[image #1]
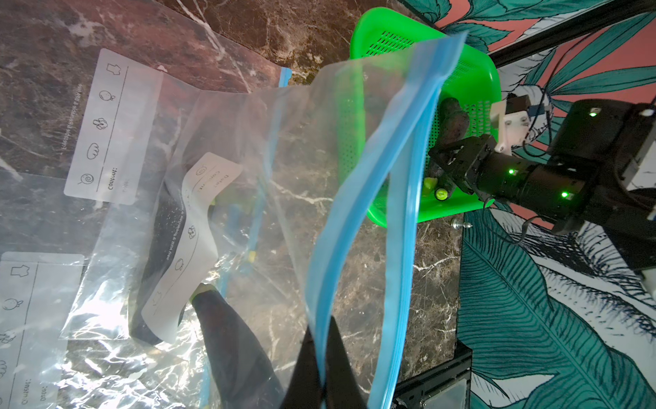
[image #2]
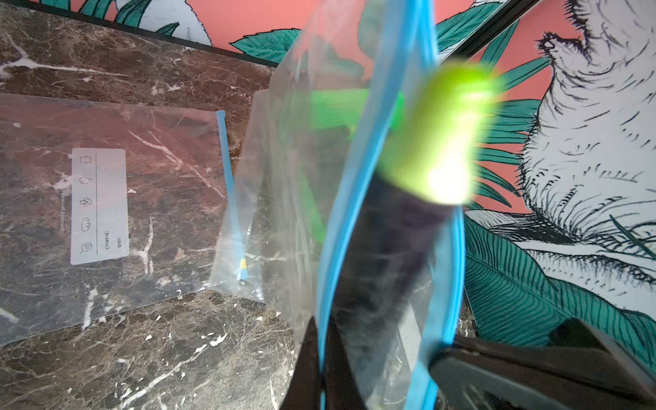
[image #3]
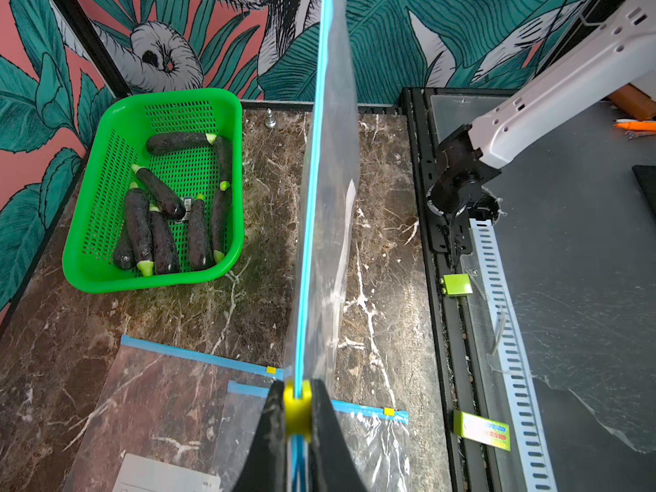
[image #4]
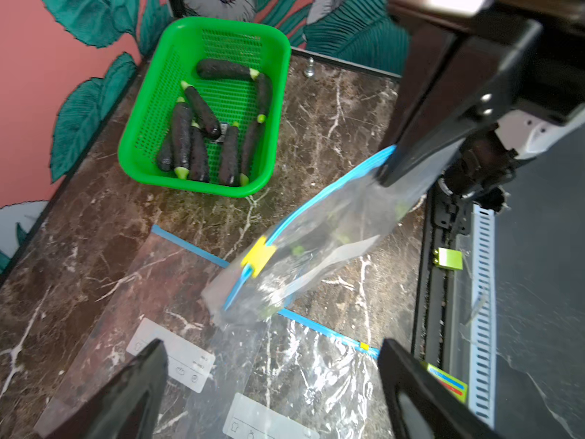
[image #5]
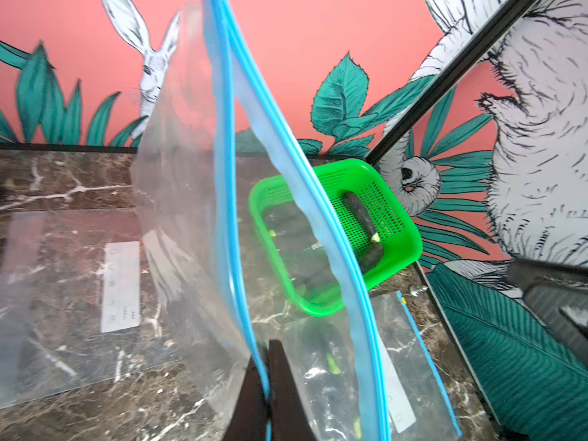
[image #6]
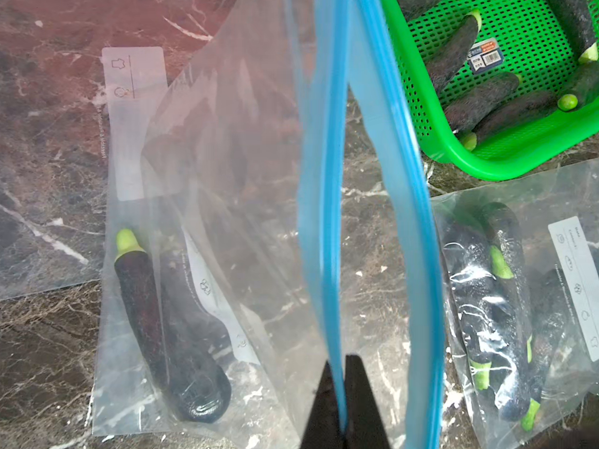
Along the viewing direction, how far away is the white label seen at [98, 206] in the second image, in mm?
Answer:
289mm
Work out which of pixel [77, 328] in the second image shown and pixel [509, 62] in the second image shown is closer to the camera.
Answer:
pixel [77, 328] in the second image shown
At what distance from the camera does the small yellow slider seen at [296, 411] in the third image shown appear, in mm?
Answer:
78mm
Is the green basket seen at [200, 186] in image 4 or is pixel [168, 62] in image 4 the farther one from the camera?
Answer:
pixel [168, 62] in image 4
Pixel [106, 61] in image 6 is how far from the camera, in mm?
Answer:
318mm
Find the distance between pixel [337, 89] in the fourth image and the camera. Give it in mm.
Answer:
598mm
